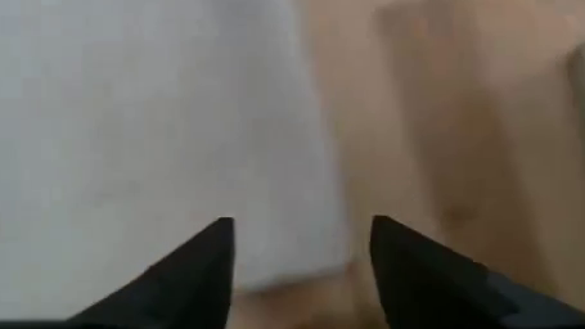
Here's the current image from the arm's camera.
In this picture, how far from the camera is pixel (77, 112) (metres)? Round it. around 0.17 m
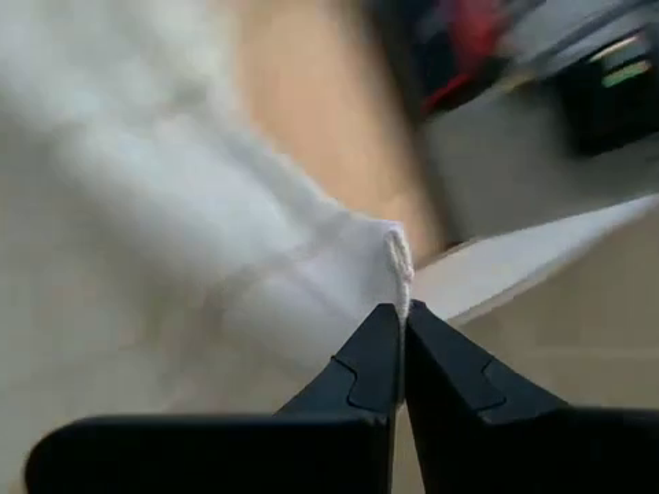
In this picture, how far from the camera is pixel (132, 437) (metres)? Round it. around 0.03 m
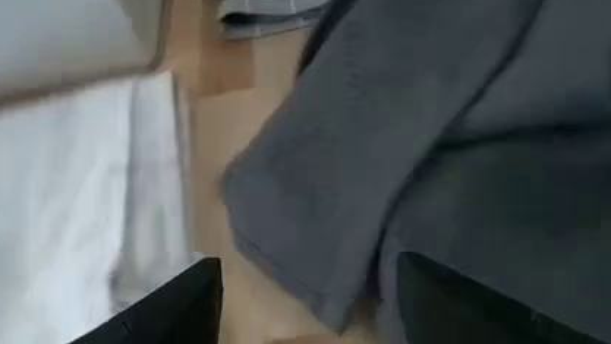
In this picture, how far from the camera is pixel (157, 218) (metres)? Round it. around 0.27 m
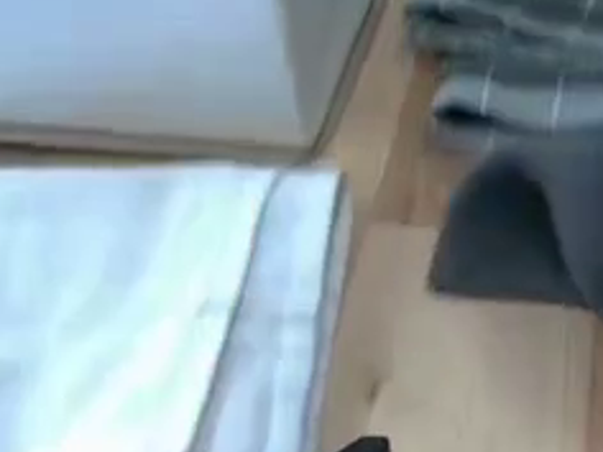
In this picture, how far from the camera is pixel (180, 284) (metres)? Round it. around 0.33 m
